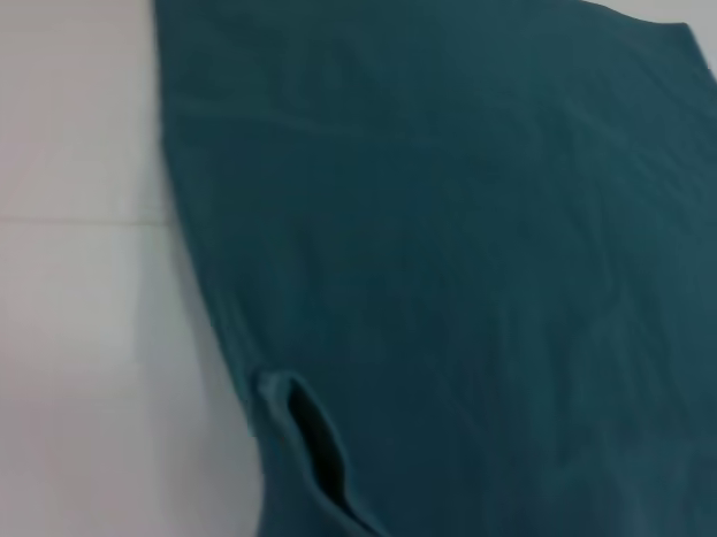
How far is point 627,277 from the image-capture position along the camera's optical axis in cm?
43.0

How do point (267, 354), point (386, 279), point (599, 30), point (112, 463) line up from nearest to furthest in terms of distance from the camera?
point (112, 463)
point (267, 354)
point (386, 279)
point (599, 30)

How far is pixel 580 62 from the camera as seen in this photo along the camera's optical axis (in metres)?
0.578

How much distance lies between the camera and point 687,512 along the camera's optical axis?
1.103 ft

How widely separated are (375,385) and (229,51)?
0.749 ft

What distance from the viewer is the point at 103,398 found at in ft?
0.878

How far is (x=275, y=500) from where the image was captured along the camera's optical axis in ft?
0.862

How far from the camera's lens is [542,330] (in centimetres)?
37.5

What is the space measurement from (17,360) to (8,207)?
0.248 feet

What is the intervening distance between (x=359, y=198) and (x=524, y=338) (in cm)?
11.6

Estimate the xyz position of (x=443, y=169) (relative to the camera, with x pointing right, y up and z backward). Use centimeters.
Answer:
(5.2, 6.1, -43.0)

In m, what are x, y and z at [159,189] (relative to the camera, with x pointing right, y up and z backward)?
(-0.096, 0.039, -0.340)

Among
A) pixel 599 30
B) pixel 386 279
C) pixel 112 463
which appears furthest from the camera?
pixel 599 30

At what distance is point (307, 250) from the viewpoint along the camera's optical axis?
1.143ft

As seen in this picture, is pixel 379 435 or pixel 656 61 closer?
pixel 379 435

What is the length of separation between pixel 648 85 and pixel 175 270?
0.459 meters

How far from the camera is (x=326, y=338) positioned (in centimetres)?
31.9

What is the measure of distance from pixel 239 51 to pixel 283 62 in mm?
27

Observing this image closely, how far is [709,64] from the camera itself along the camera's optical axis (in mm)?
681

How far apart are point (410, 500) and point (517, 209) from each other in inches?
8.41

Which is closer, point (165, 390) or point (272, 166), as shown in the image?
point (165, 390)

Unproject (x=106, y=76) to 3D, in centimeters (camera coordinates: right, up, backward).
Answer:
(-13.3, 10.2, -37.3)

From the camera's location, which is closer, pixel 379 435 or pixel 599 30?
pixel 379 435
